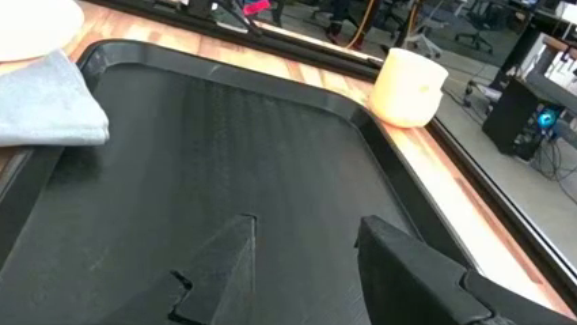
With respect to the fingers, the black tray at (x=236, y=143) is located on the left.
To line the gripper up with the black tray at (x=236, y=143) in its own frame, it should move 5 cm left and 8 cm down.
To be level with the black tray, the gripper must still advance 33 cm.
